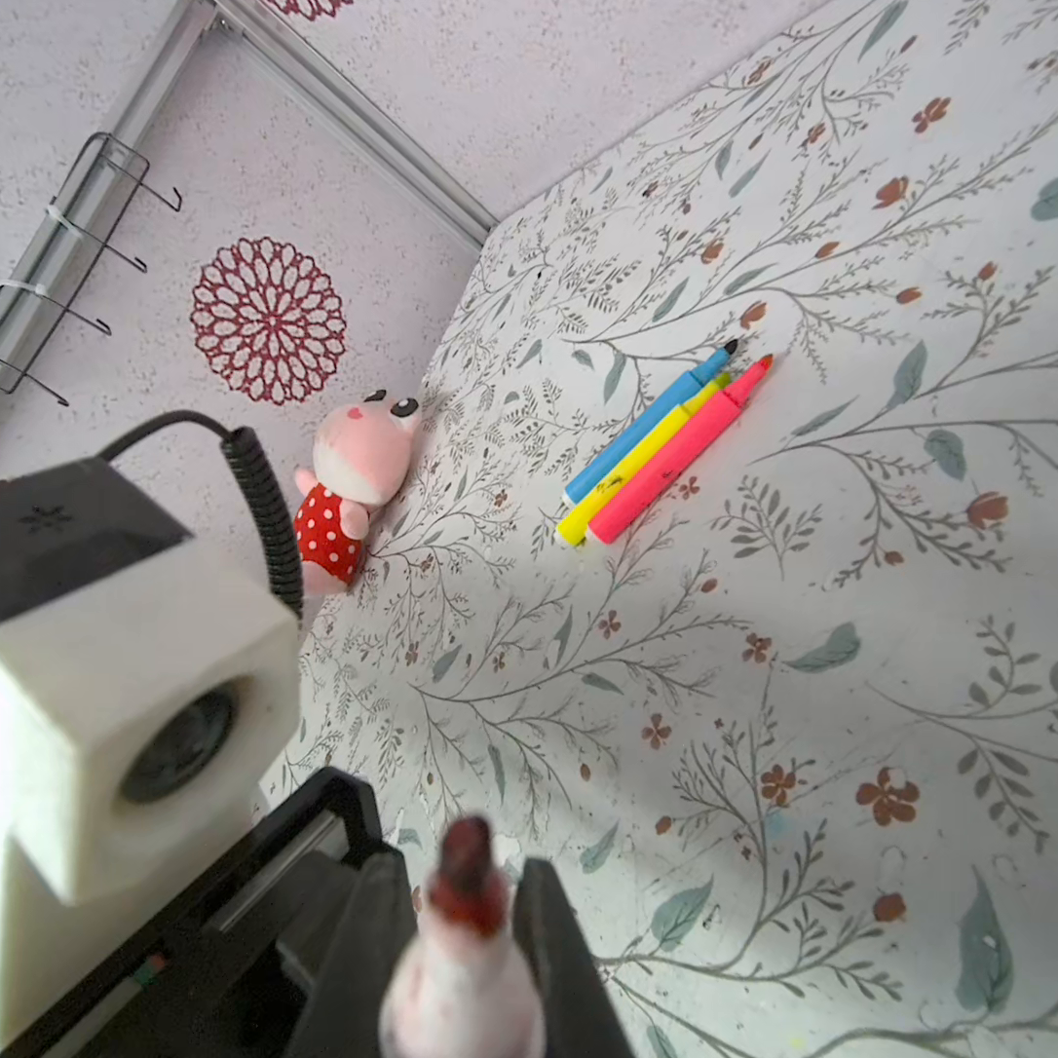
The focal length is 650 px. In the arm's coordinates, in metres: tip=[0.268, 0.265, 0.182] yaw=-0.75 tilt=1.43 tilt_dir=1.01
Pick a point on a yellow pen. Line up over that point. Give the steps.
Yellow pen: at (666, 429)
Where the gripper would land: (455, 897)
Error right in the image: about 0.001 m
Error up in the image: about 0.250 m
Image right, in the arm's axes = (cos(yaw), sin(yaw)) = (cos(-0.75), sin(-0.75)) = (0.732, -0.682)
Image up, in the arm's axes = (-sin(yaw), cos(yaw)) = (0.682, 0.732)
Move = error right * image right + error up * image up = 0.001 * (0.732, -0.682) + 0.250 * (0.682, 0.732) = (0.171, 0.182) m
Target = tip + move = (0.268, 0.265) + (0.171, 0.182) = (0.439, 0.447) m
Distance to move = sqrt(0.171^2 + 0.182^2) = 0.250 m
Already lined up (within 0.02 m)? 0.250 >= 0.02, so no
